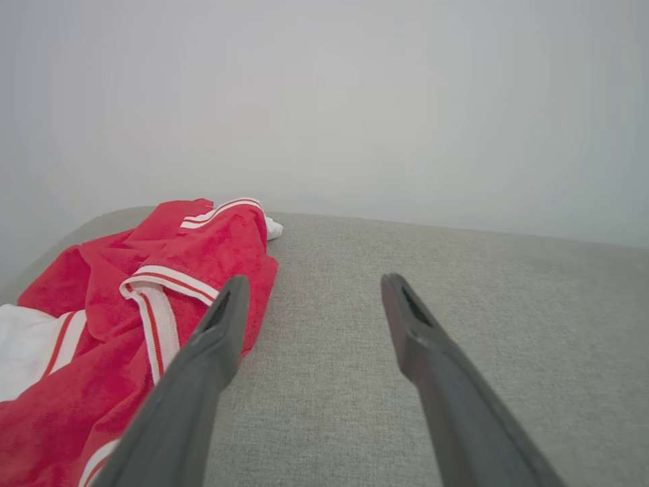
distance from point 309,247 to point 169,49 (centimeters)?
About 37 centimeters apart.

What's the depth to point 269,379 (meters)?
0.24 meters from the camera.

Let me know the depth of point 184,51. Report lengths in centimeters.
Estimated at 47 centimeters.

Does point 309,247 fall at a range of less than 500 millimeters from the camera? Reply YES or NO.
YES

